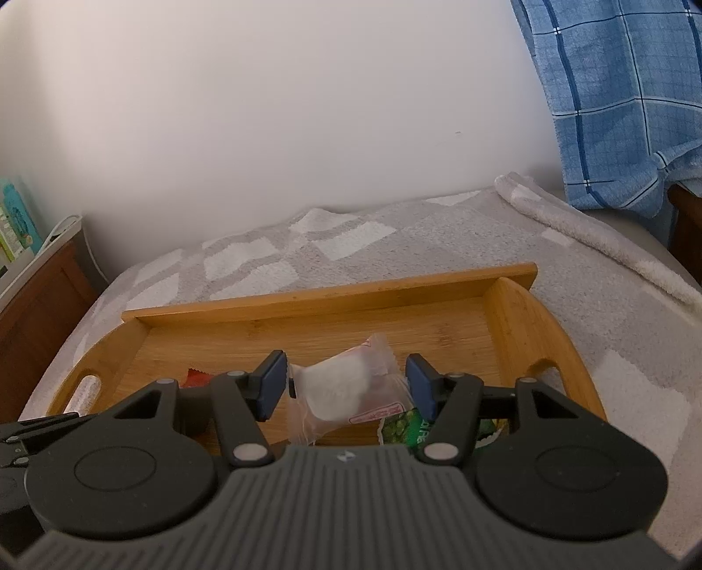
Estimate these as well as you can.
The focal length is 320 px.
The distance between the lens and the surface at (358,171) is 43.7 cm.
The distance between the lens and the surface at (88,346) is 31.5 cm.
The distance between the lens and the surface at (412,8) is 28.6 cm.
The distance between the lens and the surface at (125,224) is 51.1 cm.
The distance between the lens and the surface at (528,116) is 34.9 cm.
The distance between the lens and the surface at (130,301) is 37.2 cm.
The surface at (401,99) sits 36.7 cm from the camera.
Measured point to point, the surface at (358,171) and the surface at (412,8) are 24.1 cm apart.
